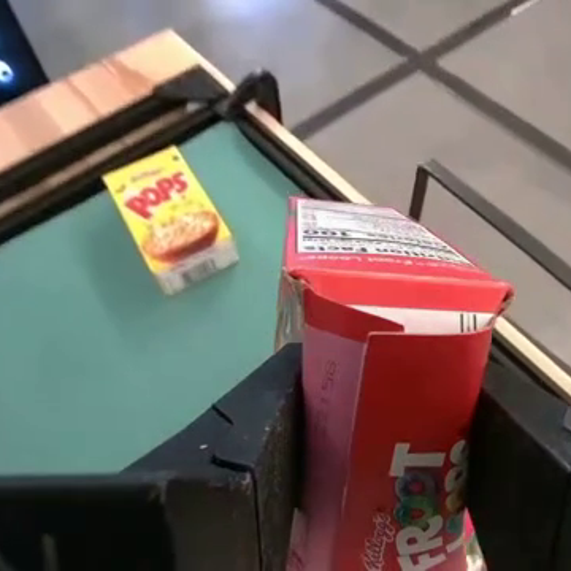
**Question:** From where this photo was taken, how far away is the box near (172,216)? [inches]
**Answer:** About 17.3 in

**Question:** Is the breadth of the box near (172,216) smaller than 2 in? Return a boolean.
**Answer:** False

